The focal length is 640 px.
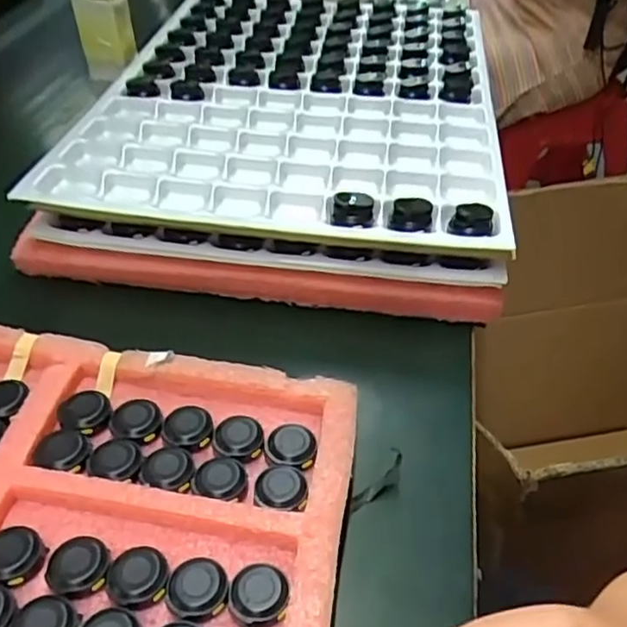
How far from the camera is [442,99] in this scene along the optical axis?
23.61 inches

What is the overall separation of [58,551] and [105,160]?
1.094 feet

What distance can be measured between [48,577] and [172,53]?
1.733ft

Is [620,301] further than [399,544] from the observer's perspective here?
Yes

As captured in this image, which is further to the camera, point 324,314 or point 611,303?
point 611,303

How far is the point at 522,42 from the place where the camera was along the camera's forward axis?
1.207m

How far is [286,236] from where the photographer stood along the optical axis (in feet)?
1.498

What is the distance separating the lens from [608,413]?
1160 mm

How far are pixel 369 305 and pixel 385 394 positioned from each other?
7.0 centimetres

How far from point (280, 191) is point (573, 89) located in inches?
38.75

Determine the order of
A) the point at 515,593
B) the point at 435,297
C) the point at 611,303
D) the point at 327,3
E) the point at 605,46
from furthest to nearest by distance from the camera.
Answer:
the point at 605,46 → the point at 611,303 → the point at 327,3 → the point at 515,593 → the point at 435,297

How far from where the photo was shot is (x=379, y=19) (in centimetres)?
73.4

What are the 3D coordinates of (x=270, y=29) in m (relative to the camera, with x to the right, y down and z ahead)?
(-0.047, -0.307, 0.723)

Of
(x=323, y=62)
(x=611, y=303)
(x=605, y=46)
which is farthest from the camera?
(x=605, y=46)

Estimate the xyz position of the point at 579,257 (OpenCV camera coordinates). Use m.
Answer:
(0.368, -0.077, 0.897)

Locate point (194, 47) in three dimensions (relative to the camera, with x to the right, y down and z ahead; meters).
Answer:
(-0.123, -0.273, 0.686)

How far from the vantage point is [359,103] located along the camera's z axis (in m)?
0.603

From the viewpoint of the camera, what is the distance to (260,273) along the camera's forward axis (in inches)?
18.87

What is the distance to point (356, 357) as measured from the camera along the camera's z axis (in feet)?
1.551

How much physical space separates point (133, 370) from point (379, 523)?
0.592 ft

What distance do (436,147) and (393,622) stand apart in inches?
14.31

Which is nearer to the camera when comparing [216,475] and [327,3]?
[216,475]

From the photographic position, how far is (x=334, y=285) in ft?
1.552
